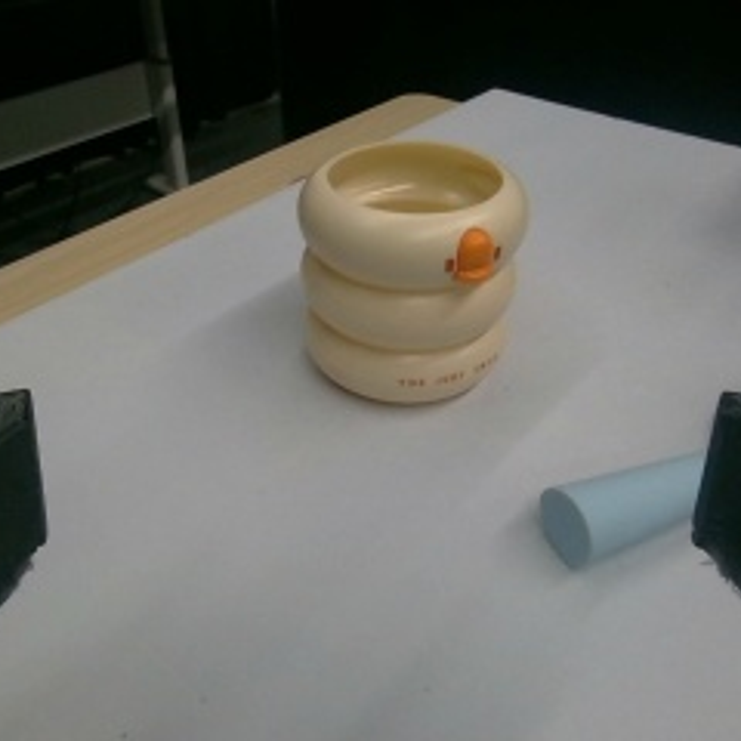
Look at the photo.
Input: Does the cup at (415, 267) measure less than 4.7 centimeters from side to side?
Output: no
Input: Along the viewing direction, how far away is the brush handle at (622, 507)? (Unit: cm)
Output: 25.0 centimeters
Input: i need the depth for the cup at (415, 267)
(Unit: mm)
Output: 272 millimeters
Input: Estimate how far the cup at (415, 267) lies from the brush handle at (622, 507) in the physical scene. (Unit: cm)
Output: 12.1 centimeters
